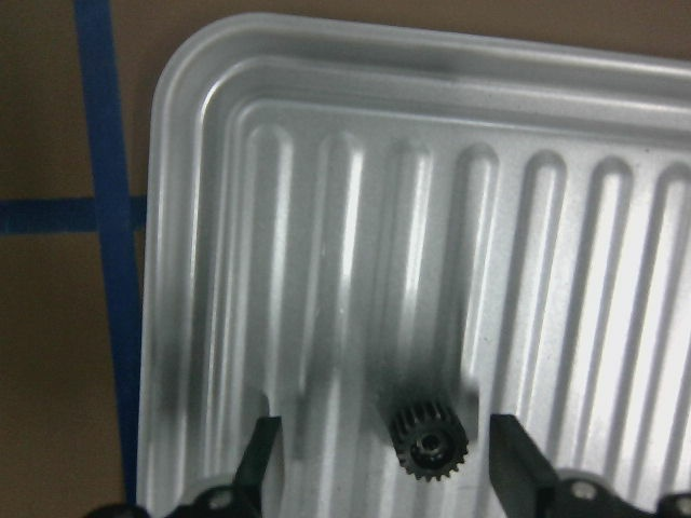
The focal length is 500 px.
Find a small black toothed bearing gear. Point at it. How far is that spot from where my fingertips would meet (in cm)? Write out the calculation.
Where the fingertips would meet: pixel (384, 439), depth ≈ 16.0 cm
Small black toothed bearing gear: pixel (428, 434), depth ≈ 14.7 cm
Ahead = object depth - fingertip depth = 14.7 - 16.0 = -1.3 cm
Right of the fingertips ≈ 1.2 cm
Down from the fingertips ≈ -0.6 cm
Straight-line distance = sqrt(ahead^2 + right^2 + down^2) = sqrt((-1.3)^2 + 1.2^2 + (-0.6)^2) = 1.9 cm
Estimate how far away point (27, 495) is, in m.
0.158
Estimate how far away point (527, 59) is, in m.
0.142
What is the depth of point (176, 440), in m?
0.153
